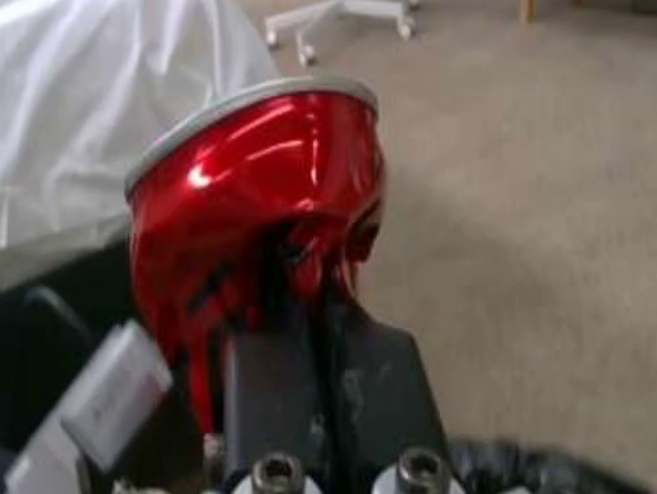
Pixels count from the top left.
Question: Estimate how far from the lens the spot at pixel (319, 33) is.
A) 4.500 metres B) 1.095 metres C) 1.754 metres D) 2.810 metres
Answer: D)

Question: In this photo, does the spot at pixel (186, 347) lie less than 0.2 metres from the point the shot was taken from?
A) Yes B) No
Answer: A)

Question: How far is the spot at pixel (319, 33) located from the spot at pixel (206, 21)?
A) 1.083 metres B) 2.206 metres
Answer: B)

Question: Can you measure the spot at pixel (186, 347) to the spot at pixel (260, 136)?
A) 0.075 metres B) 0.018 metres C) 0.037 metres D) 0.154 metres
Answer: C)

Question: So how far away from us is the spot at pixel (310, 380) in this picture?
A) 0.108 metres B) 0.431 metres C) 0.216 metres
Answer: A)

